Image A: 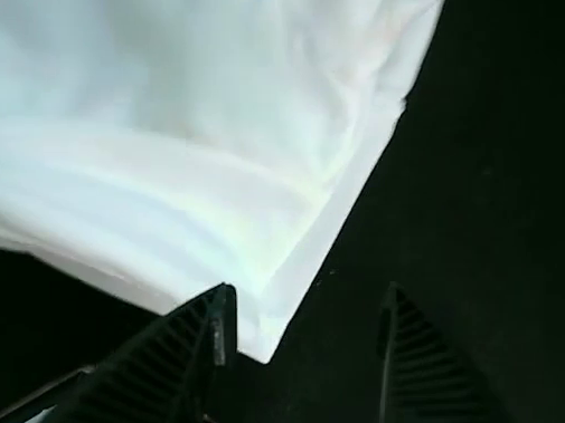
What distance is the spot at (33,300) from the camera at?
198 mm
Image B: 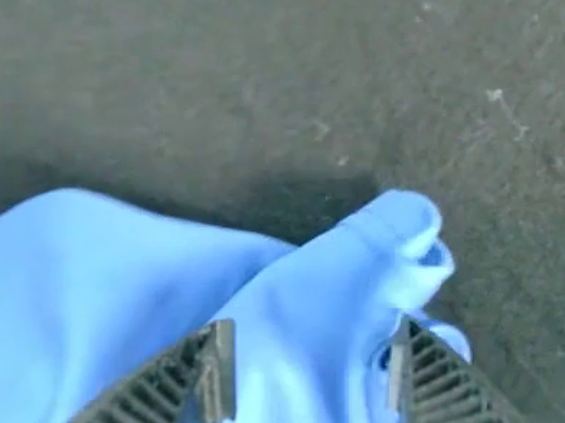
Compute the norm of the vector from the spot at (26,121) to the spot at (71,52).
21 mm
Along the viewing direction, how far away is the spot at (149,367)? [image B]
112 mm
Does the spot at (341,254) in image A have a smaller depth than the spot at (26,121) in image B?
no
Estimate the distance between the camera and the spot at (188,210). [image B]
164 mm
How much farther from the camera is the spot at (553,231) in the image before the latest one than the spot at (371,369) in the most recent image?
72 mm
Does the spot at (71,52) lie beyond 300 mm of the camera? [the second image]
no
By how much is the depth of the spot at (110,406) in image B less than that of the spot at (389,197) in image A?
98 mm
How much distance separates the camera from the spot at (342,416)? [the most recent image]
133 mm
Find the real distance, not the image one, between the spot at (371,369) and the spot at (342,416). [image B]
12 mm
